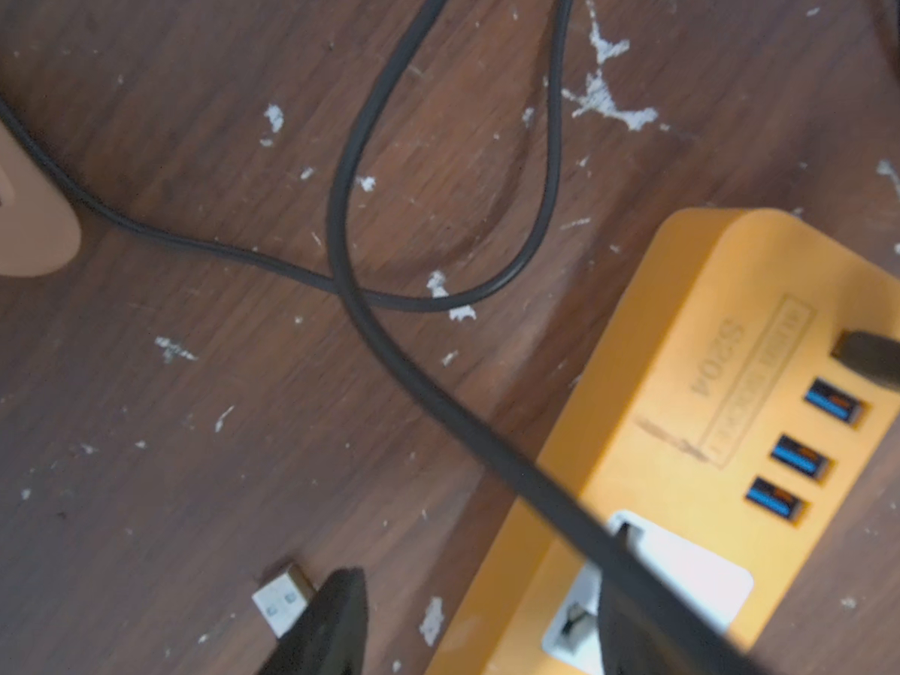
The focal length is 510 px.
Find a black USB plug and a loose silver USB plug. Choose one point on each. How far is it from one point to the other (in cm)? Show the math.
Black USB plug: pixel (889, 366), depth ≈ 9.2 cm
Loose silver USB plug: pixel (285, 601), depth ≈ 13.2 cm
Gap across the image ≈ 14.1 cm
Depth gap = 13.2 - 9.2 = 4.0 cm
Total distance = √(gap across the image² + depth gap²) = √(14.1² + 4.0²) = 14.7 cm
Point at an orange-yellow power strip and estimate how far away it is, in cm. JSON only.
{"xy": [692, 351], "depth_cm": 10.5}
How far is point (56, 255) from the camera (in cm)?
11.1
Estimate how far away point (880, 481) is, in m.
0.142
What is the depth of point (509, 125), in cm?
12.9
